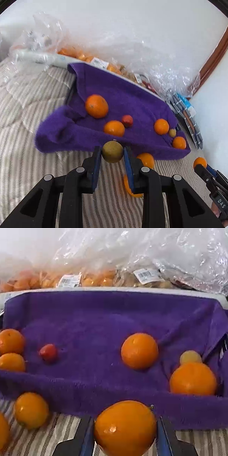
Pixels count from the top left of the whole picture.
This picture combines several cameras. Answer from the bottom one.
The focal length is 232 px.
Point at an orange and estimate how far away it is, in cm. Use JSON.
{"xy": [124, 430], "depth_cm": 10.5}
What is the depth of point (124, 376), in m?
0.25
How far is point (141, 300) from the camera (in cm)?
34.4
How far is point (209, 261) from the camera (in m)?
0.35
